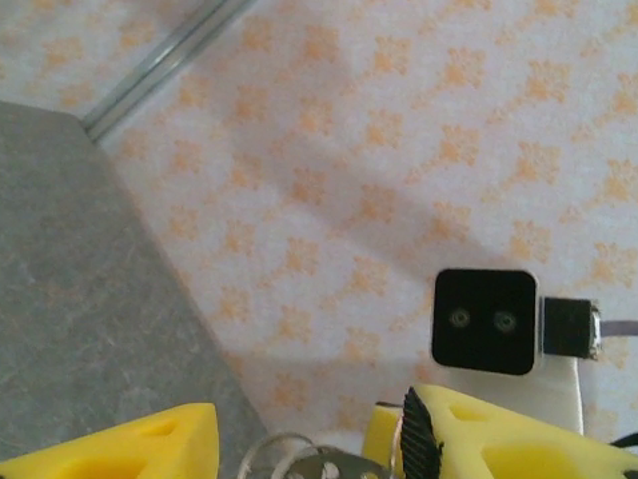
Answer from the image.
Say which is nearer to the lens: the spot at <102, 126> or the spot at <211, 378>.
spot at <211, 378>
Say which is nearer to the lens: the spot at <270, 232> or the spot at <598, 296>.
spot at <598, 296>
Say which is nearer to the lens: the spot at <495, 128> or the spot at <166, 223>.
spot at <495, 128>
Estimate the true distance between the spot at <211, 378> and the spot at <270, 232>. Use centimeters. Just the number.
20.5
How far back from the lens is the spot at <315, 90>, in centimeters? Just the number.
68.7
